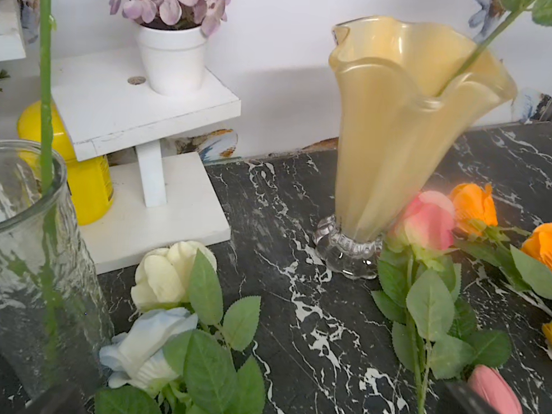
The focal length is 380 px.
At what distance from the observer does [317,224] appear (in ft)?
1.57

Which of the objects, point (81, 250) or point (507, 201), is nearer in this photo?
point (81, 250)

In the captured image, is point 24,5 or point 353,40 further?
point 24,5

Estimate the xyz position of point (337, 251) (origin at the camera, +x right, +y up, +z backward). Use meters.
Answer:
(0.069, -0.047, -0.435)

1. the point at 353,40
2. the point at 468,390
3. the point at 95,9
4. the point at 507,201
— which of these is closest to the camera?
the point at 468,390

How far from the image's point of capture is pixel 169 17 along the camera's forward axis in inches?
11.11

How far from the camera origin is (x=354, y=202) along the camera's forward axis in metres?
0.37

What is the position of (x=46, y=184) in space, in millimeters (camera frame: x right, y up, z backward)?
(-126, 12, -202)

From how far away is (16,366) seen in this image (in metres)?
0.26

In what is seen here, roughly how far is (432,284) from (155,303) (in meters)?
0.26

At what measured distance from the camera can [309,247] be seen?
45.0cm

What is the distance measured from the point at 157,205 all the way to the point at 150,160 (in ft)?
0.20

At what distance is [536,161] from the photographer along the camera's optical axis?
0.63 m

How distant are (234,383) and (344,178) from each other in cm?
19.7

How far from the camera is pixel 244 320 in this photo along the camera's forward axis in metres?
0.35

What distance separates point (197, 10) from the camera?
288 millimetres

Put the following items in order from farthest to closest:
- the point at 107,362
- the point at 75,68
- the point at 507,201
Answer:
the point at 507,201 > the point at 75,68 > the point at 107,362

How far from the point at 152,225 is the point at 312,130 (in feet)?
0.97

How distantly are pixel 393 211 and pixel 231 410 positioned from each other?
222mm

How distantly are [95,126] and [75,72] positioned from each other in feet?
0.32

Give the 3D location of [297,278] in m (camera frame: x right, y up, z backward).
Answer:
(0.022, -0.072, -0.417)

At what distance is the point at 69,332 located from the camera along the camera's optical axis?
25.2 cm

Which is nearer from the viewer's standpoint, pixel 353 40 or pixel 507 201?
pixel 353 40
